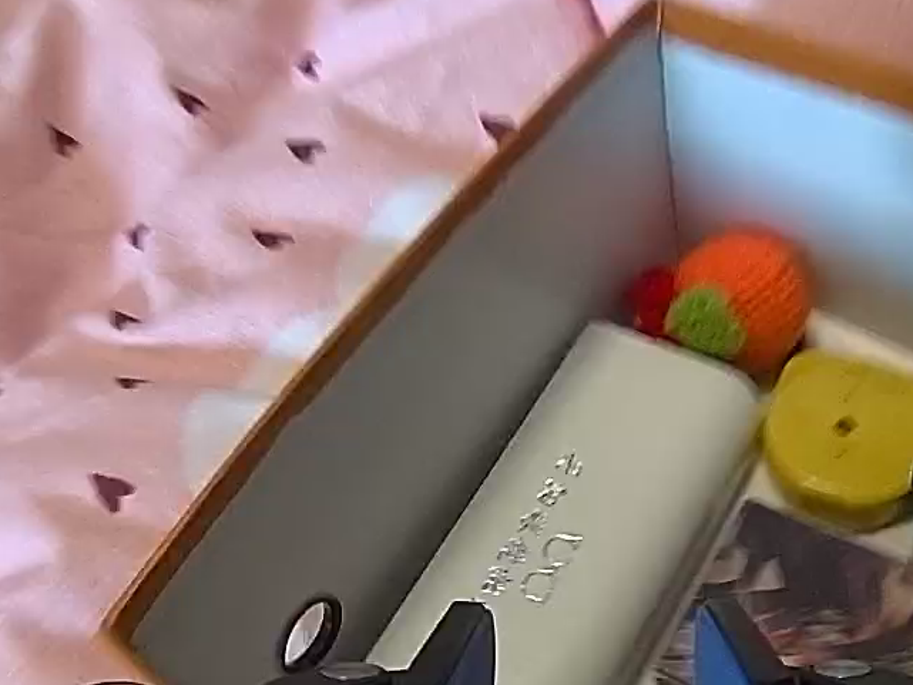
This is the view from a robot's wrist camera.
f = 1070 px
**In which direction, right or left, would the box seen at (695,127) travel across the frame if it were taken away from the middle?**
right

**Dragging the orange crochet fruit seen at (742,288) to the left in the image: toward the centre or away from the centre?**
toward the centre

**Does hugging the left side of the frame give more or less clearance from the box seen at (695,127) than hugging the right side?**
more

